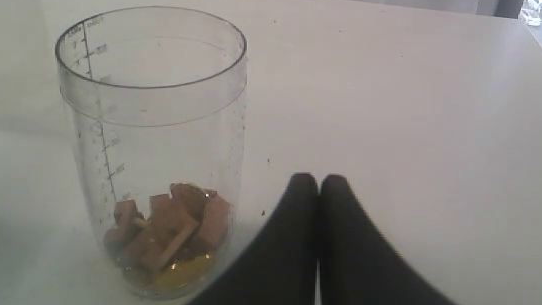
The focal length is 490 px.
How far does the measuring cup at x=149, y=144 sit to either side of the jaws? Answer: 6.9 cm to the left.
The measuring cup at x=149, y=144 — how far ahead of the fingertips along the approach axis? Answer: 8.6 cm.
